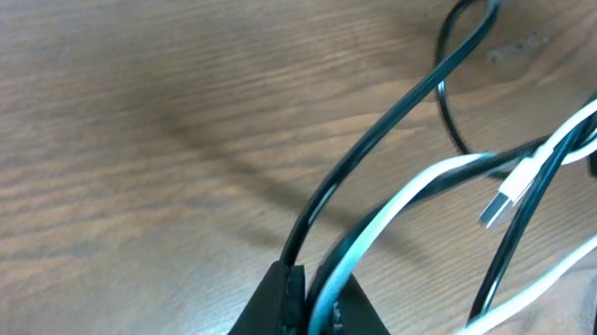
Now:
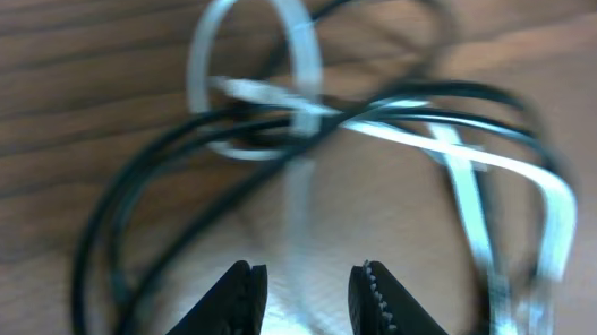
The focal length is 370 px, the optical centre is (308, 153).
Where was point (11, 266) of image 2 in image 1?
[209, 210]
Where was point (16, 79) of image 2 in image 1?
[209, 129]
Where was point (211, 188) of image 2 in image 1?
[293, 177]
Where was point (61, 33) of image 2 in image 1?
[226, 108]
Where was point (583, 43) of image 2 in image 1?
[487, 100]
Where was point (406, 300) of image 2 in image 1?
on the gripper
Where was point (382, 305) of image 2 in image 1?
on the gripper
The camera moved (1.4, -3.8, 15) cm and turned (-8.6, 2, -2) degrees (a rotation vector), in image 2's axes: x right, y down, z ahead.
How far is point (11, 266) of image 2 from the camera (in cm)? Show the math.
Same point in image 1: (209, 210)
Lens distortion: small
Without the rotation = (209, 210) rotated by (8.6, -2, 2) degrees = (195, 151)
Parallax in x = 195 - 11 = 184 px
Pixels from centre = 195 - 308 = -113 px
Depth = (focal length · move right - pixels from centre · move ahead) / parallax = (370 · 1.4 - (-113) · 15) / 184 = (518 - (-1695)) / 184 = 2213 / 184 = 12.0 cm
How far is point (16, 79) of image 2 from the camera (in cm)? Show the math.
Same point in image 1: (209, 129)
Lens distortion: small
Without the rotation = (209, 129) rotated by (8.6, -2, 2) degrees = (195, 68)
Parallax in x = 195 - 16 = 179 px
Pixels from centre = 195 - 308 = -113 px
Depth = (focal length · move right - pixels from centre · move ahead) / parallax = (370 · 1.4 - (-113) · 15) / 179 = (518 - (-1695)) / 179 = 2213 / 179 = 12.4 cm
